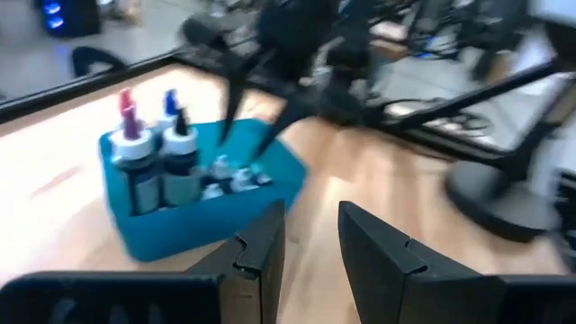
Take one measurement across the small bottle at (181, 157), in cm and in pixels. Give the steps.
Real size: about 3.0 cm
Edges: (162, 157), (198, 157)
Apparent size = 198 - 162 = 36 px
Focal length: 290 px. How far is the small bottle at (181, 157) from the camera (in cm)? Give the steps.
Distance from the camera = focal length * real size / apparent size = 290 * 3.0 / 36 = 24.2 cm
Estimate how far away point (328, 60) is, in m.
0.551
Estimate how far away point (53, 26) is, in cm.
276.0
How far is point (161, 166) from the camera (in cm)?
25.8
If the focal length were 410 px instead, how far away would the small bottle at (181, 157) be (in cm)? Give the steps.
Distance from the camera = focal length * real size / apparent size = 410 * 3.0 / 36 = 34.2 cm
